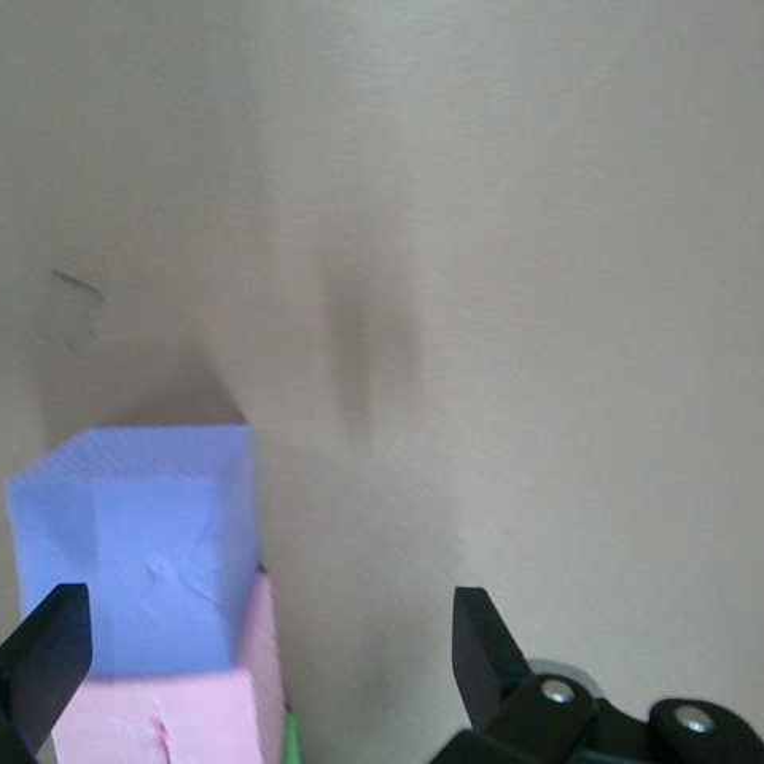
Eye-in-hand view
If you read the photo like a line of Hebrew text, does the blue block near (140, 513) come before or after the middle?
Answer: after
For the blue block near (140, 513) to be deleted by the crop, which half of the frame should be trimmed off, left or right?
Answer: left
